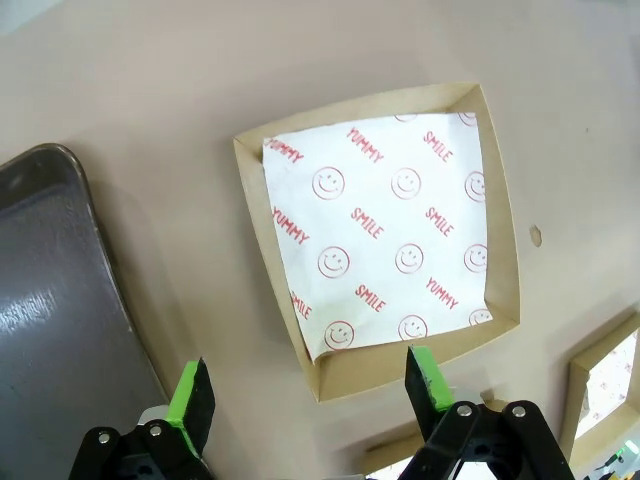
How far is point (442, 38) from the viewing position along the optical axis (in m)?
0.194

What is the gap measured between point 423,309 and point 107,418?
22.9 cm

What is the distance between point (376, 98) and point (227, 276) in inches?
4.96

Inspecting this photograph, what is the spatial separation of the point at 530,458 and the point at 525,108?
0.736ft

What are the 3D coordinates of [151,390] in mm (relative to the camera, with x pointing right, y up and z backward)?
(-105, -93, -207)

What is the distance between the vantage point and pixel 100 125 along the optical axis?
178 mm

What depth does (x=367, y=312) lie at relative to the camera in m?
0.215

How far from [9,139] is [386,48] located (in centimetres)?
24.7

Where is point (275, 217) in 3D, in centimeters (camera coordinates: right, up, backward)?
(-2.1, 1.7, -19.9)

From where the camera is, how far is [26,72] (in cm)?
16.2

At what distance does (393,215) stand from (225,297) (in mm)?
109

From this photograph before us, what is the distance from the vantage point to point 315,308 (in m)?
0.211

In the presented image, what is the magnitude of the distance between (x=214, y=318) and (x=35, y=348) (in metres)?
0.137

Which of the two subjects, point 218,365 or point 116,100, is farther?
point 218,365

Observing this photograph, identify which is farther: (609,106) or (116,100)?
(609,106)

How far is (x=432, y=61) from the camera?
0.642 ft

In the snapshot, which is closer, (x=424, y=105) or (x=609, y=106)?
(x=424, y=105)

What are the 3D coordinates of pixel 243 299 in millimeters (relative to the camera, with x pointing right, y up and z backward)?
(-41, -30, -207)

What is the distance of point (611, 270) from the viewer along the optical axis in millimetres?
244

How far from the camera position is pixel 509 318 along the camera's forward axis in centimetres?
20.3

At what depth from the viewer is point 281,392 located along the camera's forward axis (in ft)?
0.725
